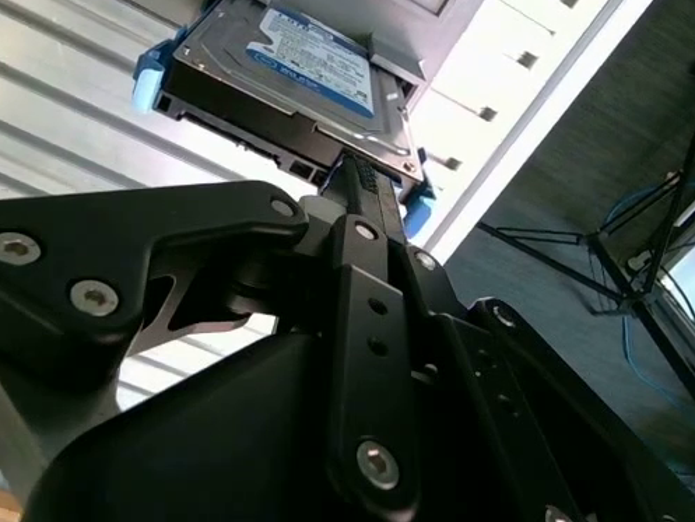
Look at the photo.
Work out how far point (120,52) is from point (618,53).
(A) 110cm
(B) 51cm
(A) 110cm
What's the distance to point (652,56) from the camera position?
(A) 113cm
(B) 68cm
(A) 113cm
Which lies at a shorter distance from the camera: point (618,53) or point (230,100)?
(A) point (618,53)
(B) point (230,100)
(B) point (230,100)
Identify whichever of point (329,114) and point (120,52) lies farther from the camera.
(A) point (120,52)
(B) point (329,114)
(A) point (120,52)
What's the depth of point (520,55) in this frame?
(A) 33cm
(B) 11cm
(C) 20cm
(A) 33cm
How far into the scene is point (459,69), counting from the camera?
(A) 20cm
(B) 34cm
(B) 34cm
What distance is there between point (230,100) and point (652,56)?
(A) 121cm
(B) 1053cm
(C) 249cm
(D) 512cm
(A) 121cm
